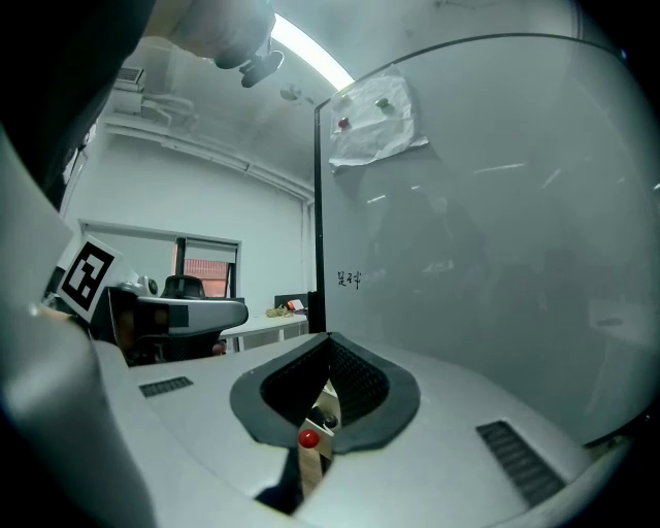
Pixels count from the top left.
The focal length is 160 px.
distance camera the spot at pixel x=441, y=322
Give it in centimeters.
It's roughly 17.5 centimeters from the lens.
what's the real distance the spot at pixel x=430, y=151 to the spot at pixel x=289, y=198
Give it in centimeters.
Estimated: 288.7 centimeters.
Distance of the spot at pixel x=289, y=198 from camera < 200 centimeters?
no
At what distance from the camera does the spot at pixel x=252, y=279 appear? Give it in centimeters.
Estimated at 208.5 centimeters.
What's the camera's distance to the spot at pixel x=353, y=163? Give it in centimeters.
The depth is 28.2 centimeters.
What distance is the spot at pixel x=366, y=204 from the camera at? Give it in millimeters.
Approximately 260 millimeters.
